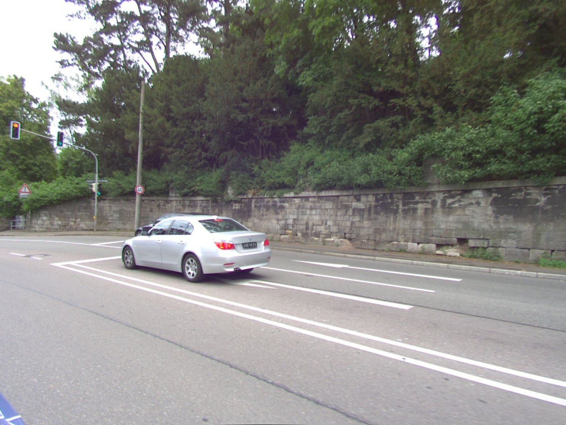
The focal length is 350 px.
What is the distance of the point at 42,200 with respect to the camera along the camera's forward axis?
25.1m

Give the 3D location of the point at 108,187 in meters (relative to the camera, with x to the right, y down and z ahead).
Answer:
(-12.19, -1.72, 24.06)

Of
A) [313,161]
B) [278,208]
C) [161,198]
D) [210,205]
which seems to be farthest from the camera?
[161,198]

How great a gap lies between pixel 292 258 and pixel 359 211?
3412mm

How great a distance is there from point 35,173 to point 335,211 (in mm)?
31070

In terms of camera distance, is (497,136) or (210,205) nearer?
(497,136)

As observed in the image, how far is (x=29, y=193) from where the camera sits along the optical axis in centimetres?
2583

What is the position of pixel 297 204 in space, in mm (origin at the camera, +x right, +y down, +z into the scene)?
(637, -334, 15564)

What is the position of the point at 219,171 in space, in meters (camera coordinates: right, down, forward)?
(-3.81, -2.41, 20.94)

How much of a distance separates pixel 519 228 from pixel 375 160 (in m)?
4.73

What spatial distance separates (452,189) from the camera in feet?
36.8

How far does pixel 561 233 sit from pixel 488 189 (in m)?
2.08

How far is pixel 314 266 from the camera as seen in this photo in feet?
33.5

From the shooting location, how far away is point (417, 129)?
1228cm

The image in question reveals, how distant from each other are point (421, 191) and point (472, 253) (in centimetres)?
239

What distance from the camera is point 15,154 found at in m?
30.6

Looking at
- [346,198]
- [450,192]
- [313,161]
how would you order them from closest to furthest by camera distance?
[450,192]
[346,198]
[313,161]

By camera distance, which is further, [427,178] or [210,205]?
[210,205]

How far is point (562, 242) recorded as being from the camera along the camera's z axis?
9.38m

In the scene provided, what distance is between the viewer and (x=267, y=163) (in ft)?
57.3

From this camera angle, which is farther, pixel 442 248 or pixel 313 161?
pixel 313 161

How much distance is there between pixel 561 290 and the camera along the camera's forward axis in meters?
7.05

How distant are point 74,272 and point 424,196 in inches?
426
